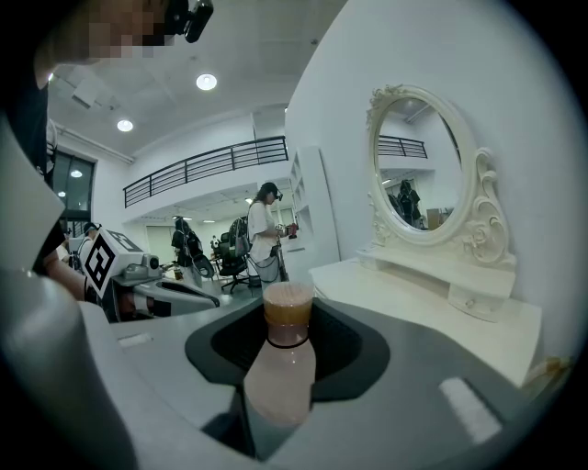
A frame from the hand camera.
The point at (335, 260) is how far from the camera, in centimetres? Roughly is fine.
146cm
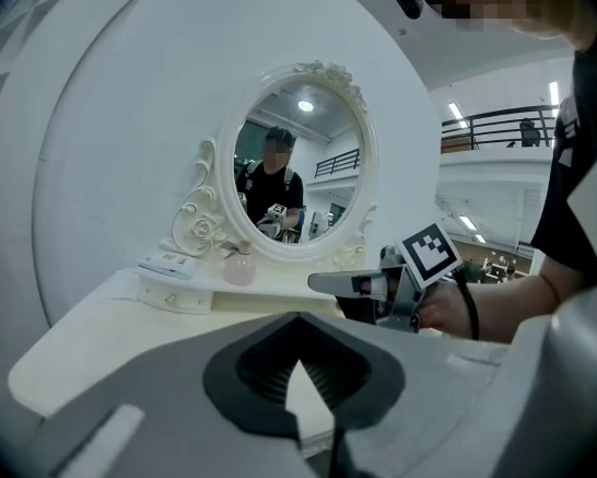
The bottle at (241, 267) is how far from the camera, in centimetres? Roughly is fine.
37cm
